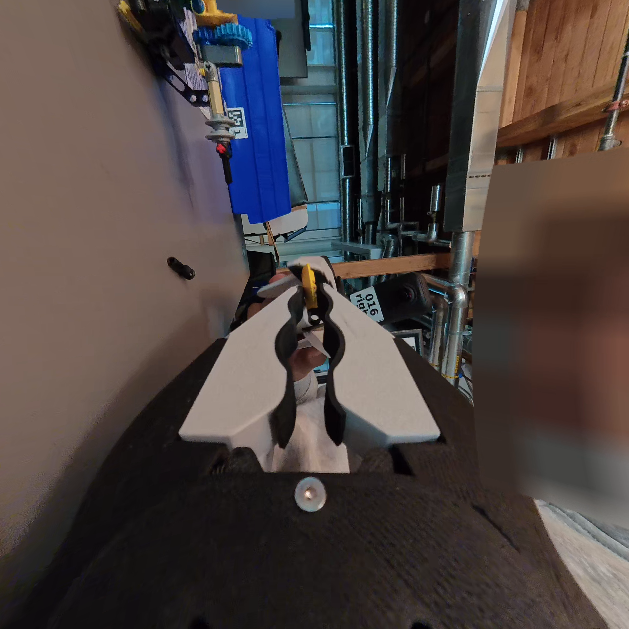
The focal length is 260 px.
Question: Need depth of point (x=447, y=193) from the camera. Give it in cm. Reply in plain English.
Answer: The distance from the camera to point (x=447, y=193) is 269.6 centimeters.

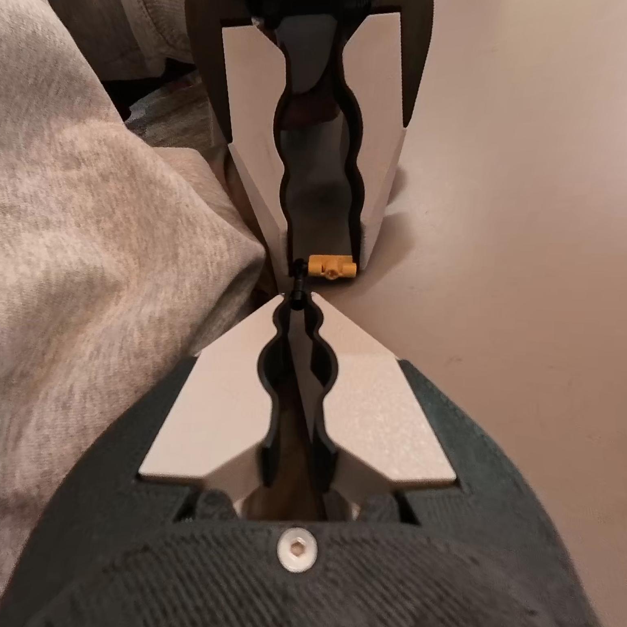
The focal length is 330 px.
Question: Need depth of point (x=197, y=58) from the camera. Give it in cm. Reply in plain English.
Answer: The distance from the camera to point (x=197, y=58) is 13.2 centimeters.

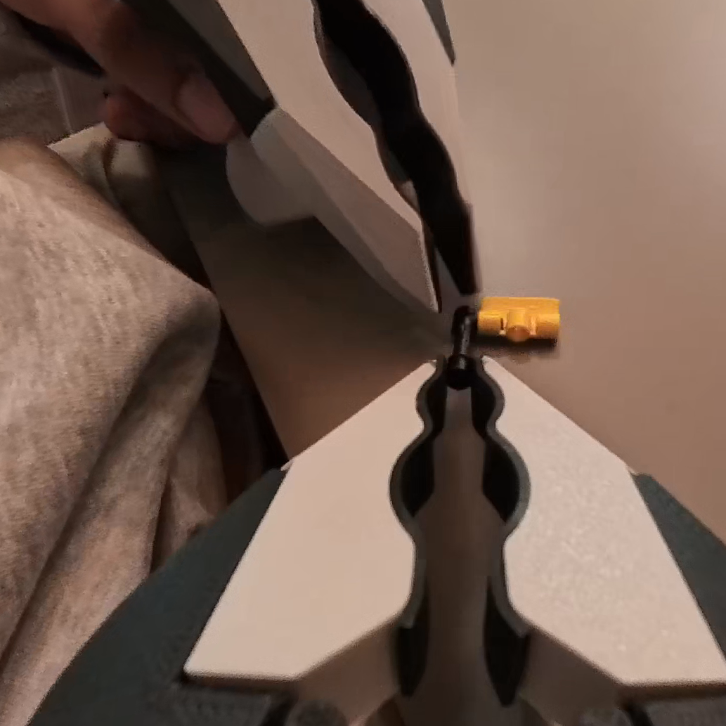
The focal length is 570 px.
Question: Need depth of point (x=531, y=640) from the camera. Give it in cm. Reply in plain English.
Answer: The distance from the camera to point (x=531, y=640) is 6.4 centimeters.

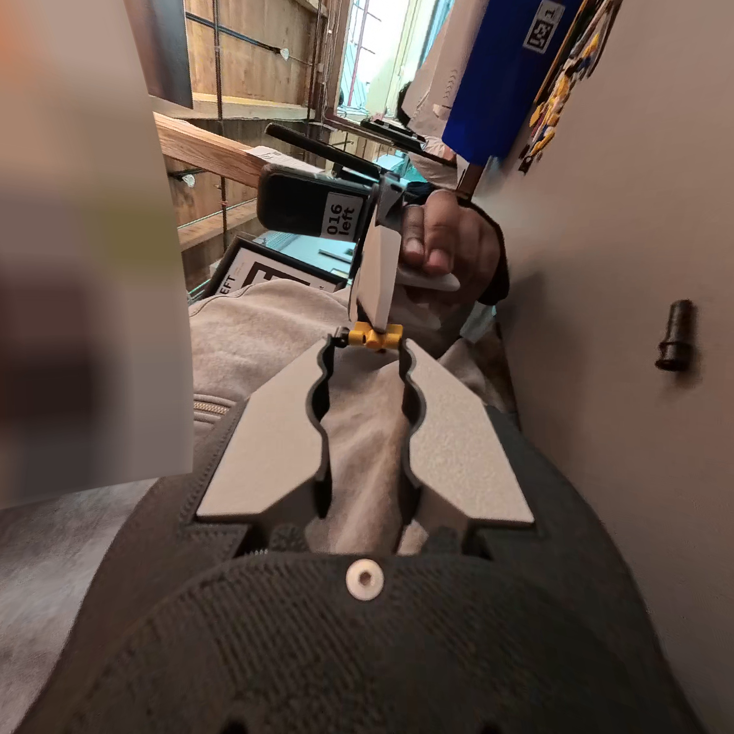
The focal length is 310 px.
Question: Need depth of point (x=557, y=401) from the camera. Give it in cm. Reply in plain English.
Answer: The distance from the camera to point (x=557, y=401) is 15.2 centimeters.

